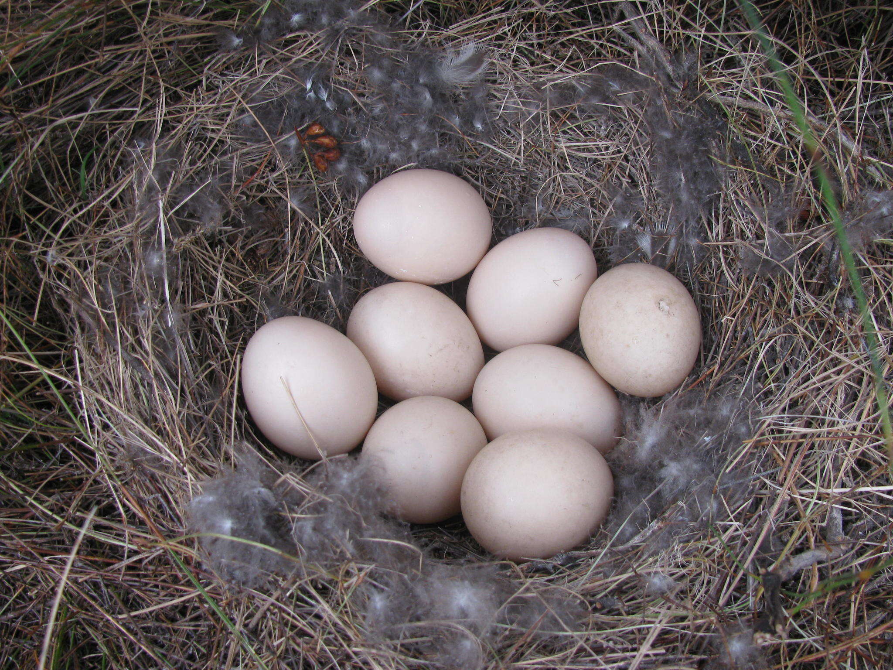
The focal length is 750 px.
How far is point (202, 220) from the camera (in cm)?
31.2
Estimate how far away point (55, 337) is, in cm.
29.0
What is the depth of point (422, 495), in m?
0.28
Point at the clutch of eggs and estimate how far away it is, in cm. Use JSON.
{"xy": [449, 366], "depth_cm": 32.3}
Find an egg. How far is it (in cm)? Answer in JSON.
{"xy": [536, 493], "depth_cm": 26.6}
